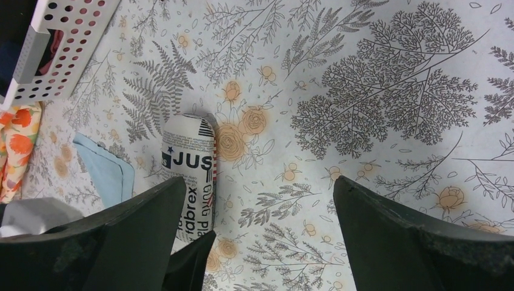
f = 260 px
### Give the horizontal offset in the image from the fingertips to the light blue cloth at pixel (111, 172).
Left 226 mm.

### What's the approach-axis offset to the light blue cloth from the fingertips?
146 mm.

